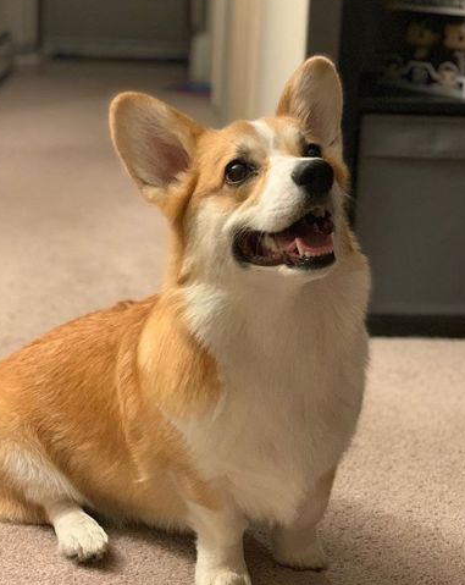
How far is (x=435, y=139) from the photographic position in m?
1.85

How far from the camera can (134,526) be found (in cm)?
125

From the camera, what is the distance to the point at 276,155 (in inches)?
40.6

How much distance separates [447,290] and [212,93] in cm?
275

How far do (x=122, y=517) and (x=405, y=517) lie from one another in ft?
1.30

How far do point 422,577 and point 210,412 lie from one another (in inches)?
14.7

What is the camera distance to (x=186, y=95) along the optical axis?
4.80 metres

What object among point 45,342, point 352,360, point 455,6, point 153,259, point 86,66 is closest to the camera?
point 352,360

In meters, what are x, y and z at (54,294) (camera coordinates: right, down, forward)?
(-0.40, 0.01, 2.07)

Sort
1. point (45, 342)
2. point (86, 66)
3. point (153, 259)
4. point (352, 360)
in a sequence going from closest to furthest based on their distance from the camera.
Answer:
point (352, 360) < point (45, 342) < point (153, 259) < point (86, 66)

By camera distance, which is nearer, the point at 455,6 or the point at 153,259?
the point at 455,6

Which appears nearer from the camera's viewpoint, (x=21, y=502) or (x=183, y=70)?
(x=21, y=502)

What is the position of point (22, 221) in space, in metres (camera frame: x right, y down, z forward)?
(-0.60, -0.20, 2.63)

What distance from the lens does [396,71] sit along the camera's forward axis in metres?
2.07

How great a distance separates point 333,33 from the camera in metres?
1.75

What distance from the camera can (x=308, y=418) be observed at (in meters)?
1.06

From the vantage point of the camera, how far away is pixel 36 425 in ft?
3.98

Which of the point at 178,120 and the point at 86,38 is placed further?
the point at 86,38

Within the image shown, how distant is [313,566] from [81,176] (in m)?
2.24

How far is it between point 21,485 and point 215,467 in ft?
1.00

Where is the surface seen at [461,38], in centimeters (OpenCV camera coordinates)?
(48, -53, 194)

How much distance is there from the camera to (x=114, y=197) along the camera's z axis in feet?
9.73

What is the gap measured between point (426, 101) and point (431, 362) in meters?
0.52
